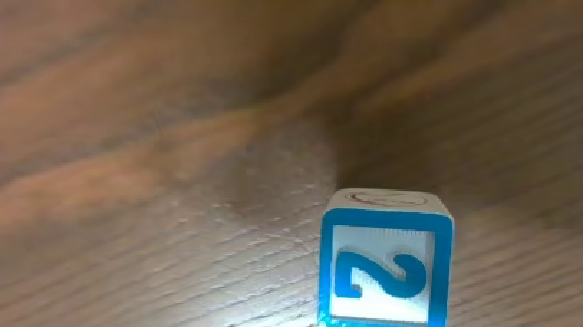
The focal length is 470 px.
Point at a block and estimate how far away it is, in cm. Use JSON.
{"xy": [386, 227], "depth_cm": 10.2}
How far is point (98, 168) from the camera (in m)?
0.139
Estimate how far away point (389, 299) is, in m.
0.106
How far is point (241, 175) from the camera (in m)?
0.135
